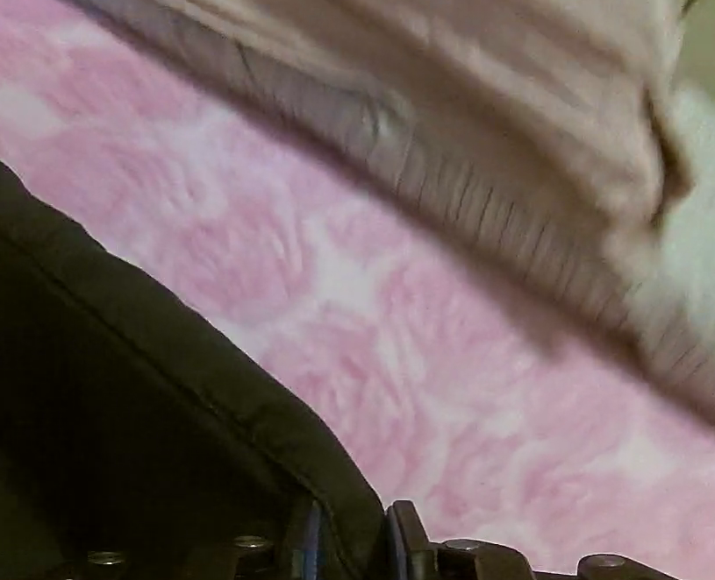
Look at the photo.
What's the distance from my viewpoint to the point at (549, 397)?
1. 215 millimeters
2. 317 millimeters
3. 466 millimeters
3
Guess how far the point at (651, 78) is from the lens.
1. 438 millimeters
2. 954 millimeters
1
How far is the point at (531, 204) from where the picture was taken?
1. 488 millimeters
2. 242 millimeters
1
What's the z-distance of the point at (457, 319) from the camera?
1. 238 millimeters
2. 976 millimeters
3. 482 millimeters
3
Taking depth into account, what's the distance between the point at (531, 204) and the point at (534, 152)?
1. 67 millimeters
2. 43 millimeters
2
